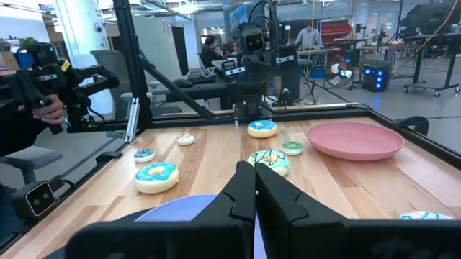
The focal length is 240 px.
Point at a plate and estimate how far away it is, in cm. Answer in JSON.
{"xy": [356, 141], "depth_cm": 54.8}
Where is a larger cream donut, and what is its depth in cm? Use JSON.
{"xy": [261, 129], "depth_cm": 62.5}
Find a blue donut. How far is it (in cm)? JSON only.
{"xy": [142, 175], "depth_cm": 42.6}
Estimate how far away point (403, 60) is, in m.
3.702
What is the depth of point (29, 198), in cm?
35.1
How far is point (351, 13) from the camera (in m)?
3.639
